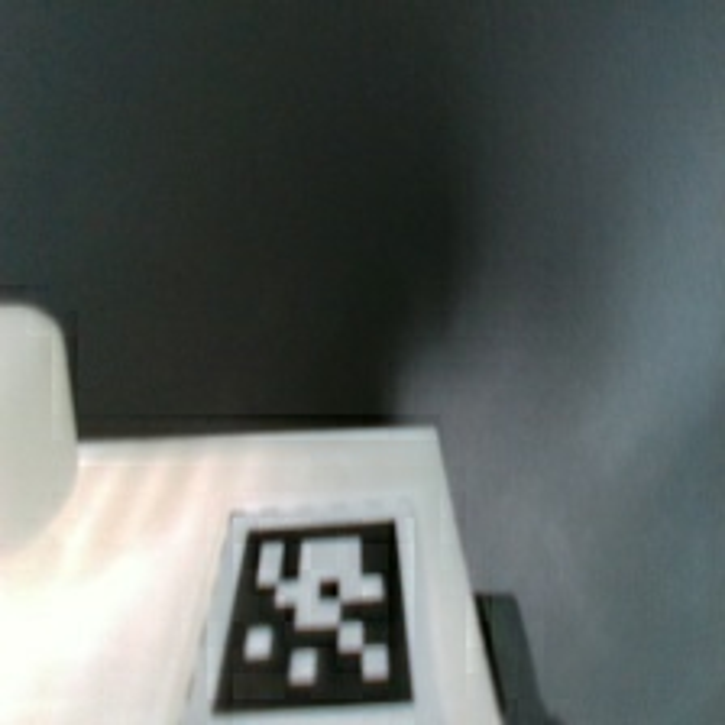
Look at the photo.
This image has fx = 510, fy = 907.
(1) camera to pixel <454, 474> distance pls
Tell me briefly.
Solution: I'd estimate 10.6 centimeters.
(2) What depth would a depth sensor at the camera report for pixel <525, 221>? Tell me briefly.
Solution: Somewhere near 9.7 centimeters.
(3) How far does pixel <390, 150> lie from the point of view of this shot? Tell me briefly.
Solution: Maybe 9.4 centimeters.
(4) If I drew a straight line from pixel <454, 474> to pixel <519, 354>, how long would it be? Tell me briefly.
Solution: 1.9 centimeters or so.
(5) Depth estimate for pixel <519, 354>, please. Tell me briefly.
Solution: Roughly 10.2 centimeters from the viewpoint.
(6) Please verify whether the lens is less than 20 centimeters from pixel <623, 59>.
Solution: yes
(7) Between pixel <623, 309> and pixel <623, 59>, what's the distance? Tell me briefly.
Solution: 2.7 centimeters or so.
